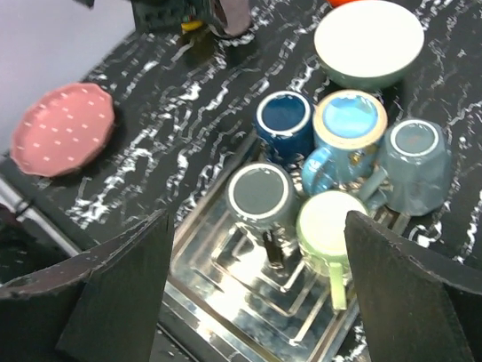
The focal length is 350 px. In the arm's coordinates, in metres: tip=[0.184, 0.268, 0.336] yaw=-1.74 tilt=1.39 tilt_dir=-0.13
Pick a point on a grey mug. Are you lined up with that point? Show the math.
Grey mug: at (410, 181)
Going straight down, the gripper lands at: (318, 317)
Gap right in the image ≈ 0.118 m
Gap up in the image ≈ 0.123 m
Image right, in the arm's axes = (cos(yaw), sin(yaw)) = (cos(-1.74), sin(-1.74)) = (-0.168, -0.986)
Image up, in the arm's axes = (-sin(yaw), cos(yaw)) = (0.986, -0.168)
Move = gap right * image right + gap up * image up = 0.118 * (-0.168, -0.986) + 0.123 * (0.986, -0.168) = (0.101, -0.137) m
New position = tip + move = (0.184, 0.268) + (0.101, -0.137) = (0.285, 0.131) m
Length of the move = sqrt(0.101^2 + (-0.137)^2) = 0.170 m
Lined up (within 0.02 m)? 0.170 >= 0.02, so no
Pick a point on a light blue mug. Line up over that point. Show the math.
Light blue mug: at (351, 118)
Going straight down, the gripper lands at: (318, 317)
Gap right in the image ≈ 0.064 m
Gap up in the image ≈ 0.196 m
Image right, in the arm's axes = (cos(yaw), sin(yaw)) = (cos(-1.74), sin(-1.74)) = (-0.168, -0.986)
Image up, in the arm's axes = (-sin(yaw), cos(yaw)) = (0.986, -0.168)
Move = gap right * image right + gap up * image up = 0.064 * (-0.168, -0.986) + 0.196 * (0.986, -0.168) = (0.183, -0.096) m
New position = tip + move = (0.184, 0.268) + (0.183, -0.096) = (0.367, 0.172) m
Length of the move = sqrt(0.183^2 + (-0.096)^2) = 0.207 m
Lined up before moving (within 0.02 m)? 0.207 >= 0.02, so no
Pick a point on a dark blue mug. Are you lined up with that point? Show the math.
Dark blue mug: at (283, 114)
Going straight down, the gripper lands at: (318, 317)
Gap right in the image ≈ -0.018 m
Gap up in the image ≈ 0.238 m
Image right, in the arm's axes = (cos(yaw), sin(yaw)) = (cos(-1.74), sin(-1.74)) = (-0.168, -0.986)
Image up, in the arm's axes = (-sin(yaw), cos(yaw)) = (0.986, -0.168)
Move = gap right * image right + gap up * image up = -0.018 * (-0.168, -0.986) + 0.238 * (0.986, -0.168) = (0.238, -0.022) m
New position = tip + move = (0.184, 0.268) + (0.238, -0.022) = (0.422, 0.246) m
Length of the move = sqrt(0.238^2 + (-0.022)^2) = 0.239 m
Lined up (within 0.02 m)? 0.239 >= 0.02, so no
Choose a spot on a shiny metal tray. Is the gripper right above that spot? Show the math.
Shiny metal tray: at (272, 317)
Going straight down, the gripper lands at: (318, 317)
Gap right in the image ≈ -0.056 m
Gap up in the image ≈ 0.003 m
Image right, in the arm's axes = (cos(yaw), sin(yaw)) = (cos(-1.74), sin(-1.74)) = (-0.168, -0.986)
Image up, in the arm's axes = (-sin(yaw), cos(yaw)) = (0.986, -0.168)
Move = gap right * image right + gap up * image up = -0.056 * (-0.168, -0.986) + 0.003 * (0.986, -0.168) = (0.012, 0.055) m
New position = tip + move = (0.184, 0.268) + (0.012, 0.055) = (0.196, 0.323) m
Length of the move = sqrt(0.012^2 + 0.055^2) = 0.056 m
Lined up (within 0.02 m)? 0.056 >= 0.02, so no
